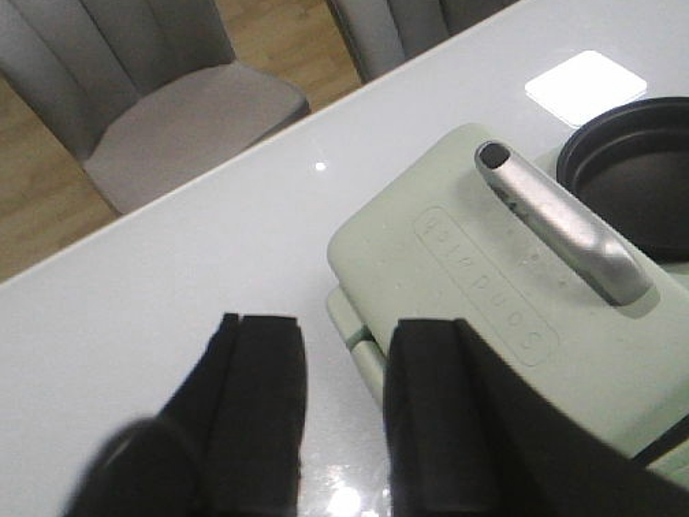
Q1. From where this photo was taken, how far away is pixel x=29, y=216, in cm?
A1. Approximately 226.1 centimetres

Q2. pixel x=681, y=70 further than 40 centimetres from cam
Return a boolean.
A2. True

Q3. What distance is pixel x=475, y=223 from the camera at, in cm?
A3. Approximately 45.6 centimetres

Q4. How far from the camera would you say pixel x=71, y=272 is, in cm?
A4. Approximately 75.8 centimetres

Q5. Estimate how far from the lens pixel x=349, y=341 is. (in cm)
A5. Approximately 48.7 centimetres

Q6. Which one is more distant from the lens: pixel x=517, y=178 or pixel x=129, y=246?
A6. Pixel x=129, y=246

